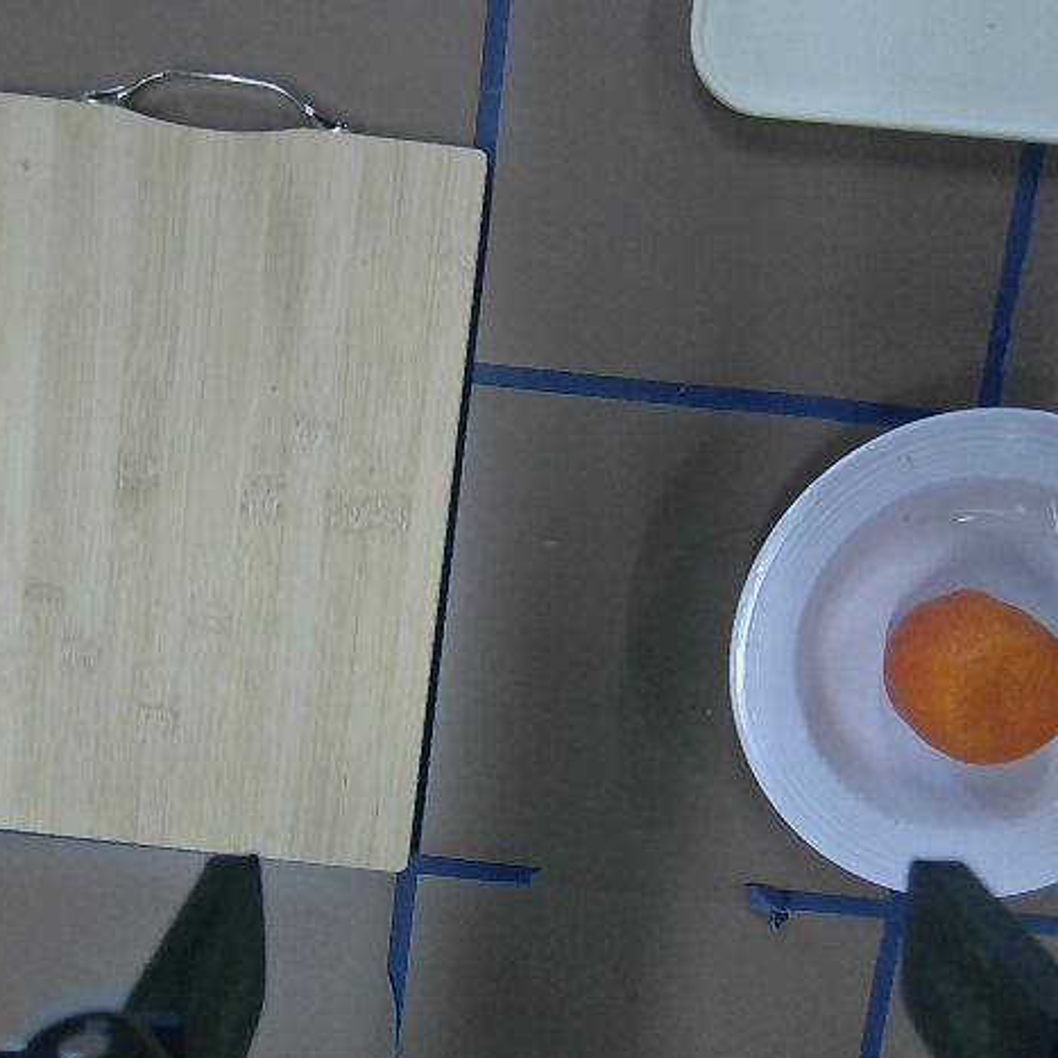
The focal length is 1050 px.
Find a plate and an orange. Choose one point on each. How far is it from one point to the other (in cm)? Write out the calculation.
Plate: at (1016, 504), depth ≈ 46.4 cm
Orange: at (982, 678), depth ≈ 42.5 cm
Difference in the image plane ≈ 8.0 cm
Depth difference = 46.4 − 42.5 = 3.9 cm
Straight-line distance = √(difference in the image plane² + depth difference²) = √(8.0² + 3.9²) = 8.9 cm
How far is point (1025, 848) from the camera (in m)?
0.483
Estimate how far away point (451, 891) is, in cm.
51.5
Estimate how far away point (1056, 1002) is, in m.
0.111
